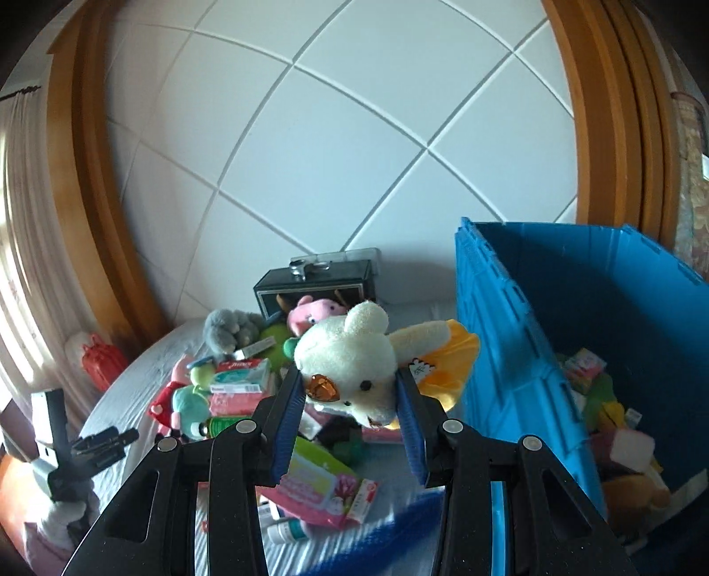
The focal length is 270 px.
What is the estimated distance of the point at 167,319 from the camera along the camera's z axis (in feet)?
2.916

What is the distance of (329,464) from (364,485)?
59 mm

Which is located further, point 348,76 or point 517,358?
point 348,76

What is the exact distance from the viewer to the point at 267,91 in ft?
1.665

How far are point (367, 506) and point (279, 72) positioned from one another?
2.897 ft

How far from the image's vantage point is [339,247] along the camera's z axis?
2.295 ft

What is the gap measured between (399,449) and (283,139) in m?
0.699

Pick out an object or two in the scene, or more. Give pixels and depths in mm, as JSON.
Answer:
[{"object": "white plush bear", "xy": [355, 355], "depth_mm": 105}, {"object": "blue crate", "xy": [510, 355], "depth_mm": 177}, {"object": "black box", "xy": [317, 288], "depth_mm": 549}]

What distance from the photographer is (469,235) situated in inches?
13.55

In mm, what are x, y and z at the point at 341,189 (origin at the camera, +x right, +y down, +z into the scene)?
(-25, -264, 627)

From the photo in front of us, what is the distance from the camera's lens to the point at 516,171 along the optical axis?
54.2 cm

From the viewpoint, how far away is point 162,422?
386 millimetres

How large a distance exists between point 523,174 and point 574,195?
0.191 meters

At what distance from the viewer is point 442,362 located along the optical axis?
13.0cm

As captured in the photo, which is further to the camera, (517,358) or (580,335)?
(580,335)

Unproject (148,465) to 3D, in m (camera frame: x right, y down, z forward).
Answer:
(-0.056, 0.046, 0.048)

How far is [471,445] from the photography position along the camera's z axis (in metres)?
0.064

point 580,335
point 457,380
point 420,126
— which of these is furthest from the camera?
point 420,126
